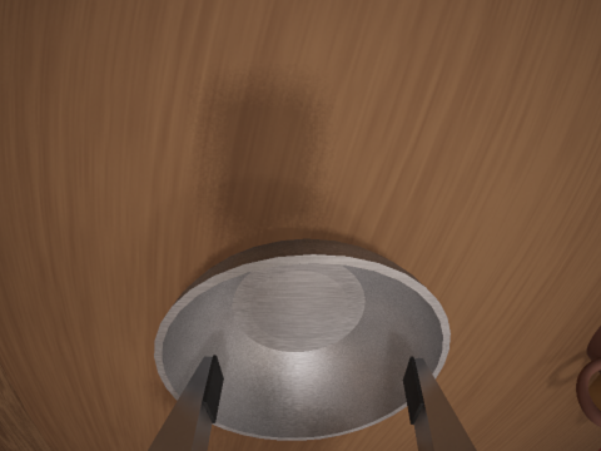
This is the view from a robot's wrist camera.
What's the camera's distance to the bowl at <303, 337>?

Roughly 17.6 centimeters.

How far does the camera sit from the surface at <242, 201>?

Roughly 14.1 centimeters.

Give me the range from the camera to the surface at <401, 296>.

Roughly 14.5 centimeters.

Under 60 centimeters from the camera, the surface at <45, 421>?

Yes.

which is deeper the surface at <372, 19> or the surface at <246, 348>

The surface at <246, 348>.

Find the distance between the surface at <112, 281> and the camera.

Roughly 15.7 centimeters.

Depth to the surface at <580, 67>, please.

Roughly 11.5 centimeters.

